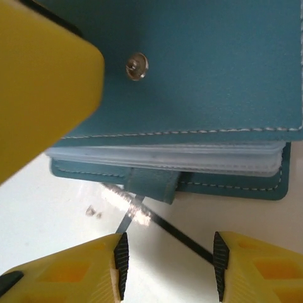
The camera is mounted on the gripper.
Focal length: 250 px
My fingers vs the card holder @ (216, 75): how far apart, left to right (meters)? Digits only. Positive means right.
0.012
